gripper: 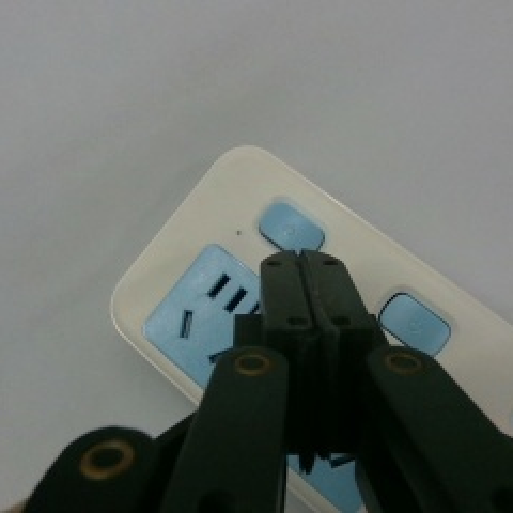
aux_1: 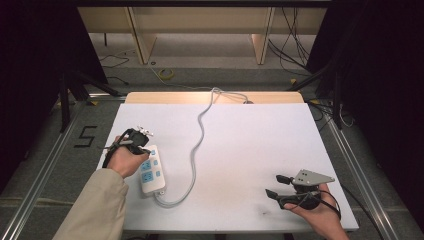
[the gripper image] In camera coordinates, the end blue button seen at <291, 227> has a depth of 5 inches.
